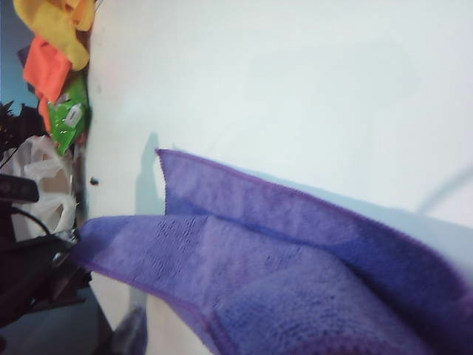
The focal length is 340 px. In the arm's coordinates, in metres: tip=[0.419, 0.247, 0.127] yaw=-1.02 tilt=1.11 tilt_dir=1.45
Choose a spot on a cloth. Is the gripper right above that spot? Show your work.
Cloth: at (220, 259)
Spot straight below the gripper: (352, 281)
Error right in the picture ≈ -0.096 m
Error up in the picture ≈ -0.010 m (measured parallel to the ground, though from here the point appears above the landing spot)
Picture right, in the arm's axes = (cos(yaw), sin(yaw)) = (cos(-1.02), sin(-1.02)) = (0.523, -0.852)
Picture up, in the arm's axes = (-sin(yaw), cos(yaw)) = (0.852, 0.523)
Move = error right × picture right + error up × picture up = -0.096 × (0.523, -0.852) + (-0.010) × (0.852, 0.523) = (-0.059, 0.077) m
Goal = tip + move = (0.419, 0.247) + (-0.059, 0.077) = (0.360, 0.324) m
Distance to move = √((-0.059)² + 0.077²) = 0.097 m
Lined up (within 0.02 m)? 0.097 ≥ 0.02, so no
